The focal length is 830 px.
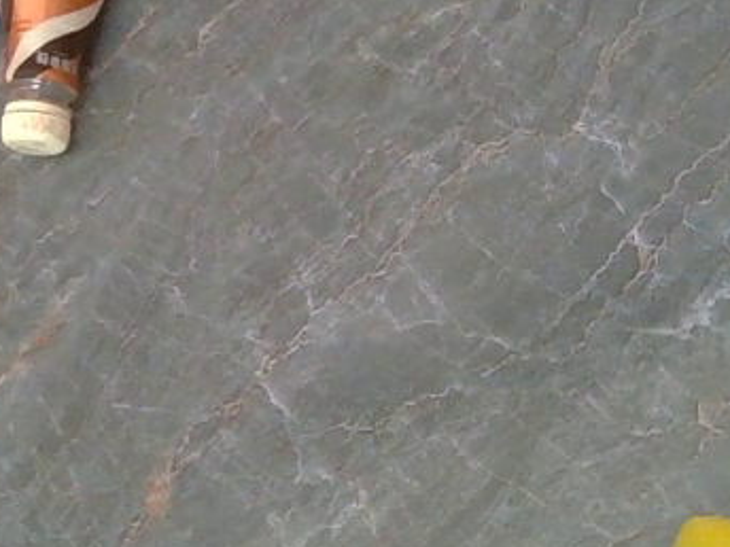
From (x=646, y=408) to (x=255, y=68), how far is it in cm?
21.0

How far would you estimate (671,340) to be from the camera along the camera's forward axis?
265mm

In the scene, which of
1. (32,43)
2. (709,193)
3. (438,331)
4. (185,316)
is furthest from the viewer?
(32,43)

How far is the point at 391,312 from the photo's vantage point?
302 mm

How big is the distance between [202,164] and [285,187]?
45mm

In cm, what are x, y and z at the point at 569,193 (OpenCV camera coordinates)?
(6.8, -2.7, 29.0)

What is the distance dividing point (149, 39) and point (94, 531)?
230 mm

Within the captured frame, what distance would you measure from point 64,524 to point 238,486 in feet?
0.275

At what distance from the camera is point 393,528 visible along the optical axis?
0.917 feet

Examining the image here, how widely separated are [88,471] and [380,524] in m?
0.129

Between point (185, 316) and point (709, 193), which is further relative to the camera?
point (185, 316)

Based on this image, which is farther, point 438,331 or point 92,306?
point 92,306

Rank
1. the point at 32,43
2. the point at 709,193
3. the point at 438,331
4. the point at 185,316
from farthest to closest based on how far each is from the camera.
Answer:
the point at 32,43 → the point at 185,316 → the point at 438,331 → the point at 709,193

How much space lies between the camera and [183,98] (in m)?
0.374

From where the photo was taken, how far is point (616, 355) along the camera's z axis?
27.0 centimetres

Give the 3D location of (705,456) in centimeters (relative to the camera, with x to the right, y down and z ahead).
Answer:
(9.5, 5.2, 25.2)

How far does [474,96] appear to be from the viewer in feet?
1.035

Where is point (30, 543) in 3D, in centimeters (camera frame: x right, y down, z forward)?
(-13.9, 11.3, 33.3)

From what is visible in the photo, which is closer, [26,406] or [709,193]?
[709,193]

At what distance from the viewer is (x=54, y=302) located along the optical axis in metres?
0.368

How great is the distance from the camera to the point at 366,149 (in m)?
0.327

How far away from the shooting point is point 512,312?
0.286 metres

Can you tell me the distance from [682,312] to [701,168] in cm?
4.7
